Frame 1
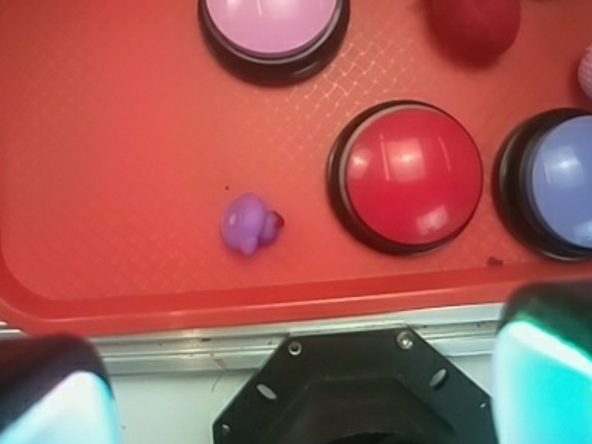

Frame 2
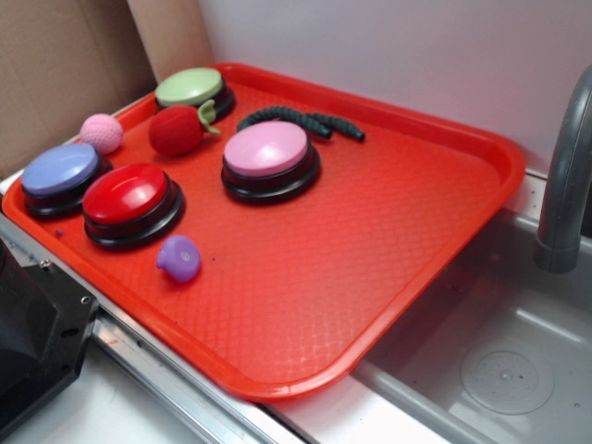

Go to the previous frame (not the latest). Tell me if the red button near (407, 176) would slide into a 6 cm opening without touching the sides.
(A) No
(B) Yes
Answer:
(A)
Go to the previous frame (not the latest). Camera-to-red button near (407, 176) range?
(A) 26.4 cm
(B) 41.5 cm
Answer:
(A)
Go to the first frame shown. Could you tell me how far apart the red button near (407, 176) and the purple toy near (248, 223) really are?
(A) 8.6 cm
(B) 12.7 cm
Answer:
(A)
